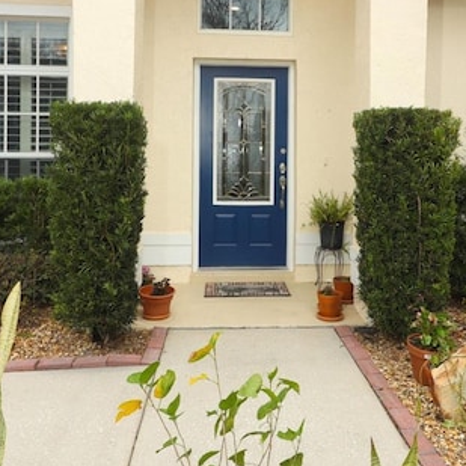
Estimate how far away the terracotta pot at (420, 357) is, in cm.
343.6
